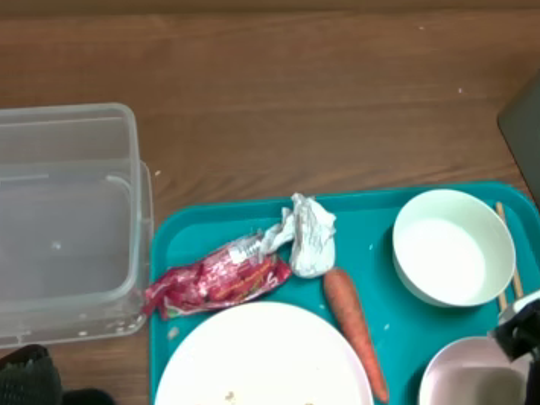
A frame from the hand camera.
Input: Considering the gripper fingers open to 10 cm, is the red wrapper narrow enough to fit between them? Reply YES or NO.
Output: YES
Input: the spot where the red wrapper at (236, 274) is: what camera-relative move (left/right, up/down, forward/back) gets the carrot at (338, 285) there? Give it in cm. Use signs: + is right and down and forward.
Output: (-9.7, -0.9, +0.4)
